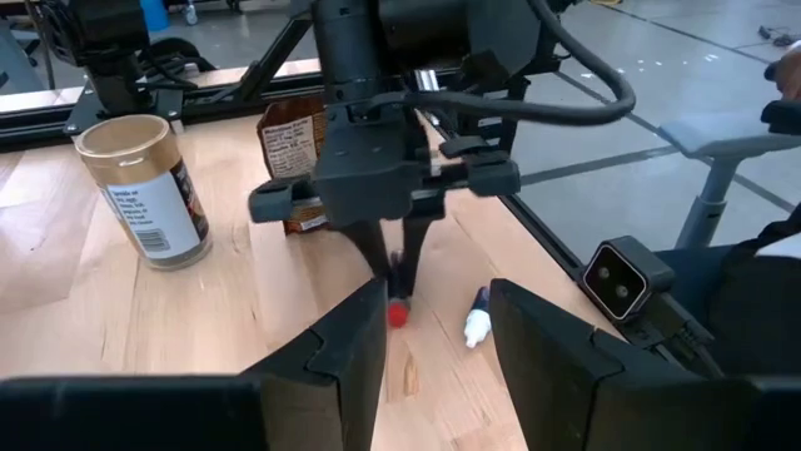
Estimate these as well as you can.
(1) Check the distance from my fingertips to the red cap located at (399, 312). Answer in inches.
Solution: 7.5 inches
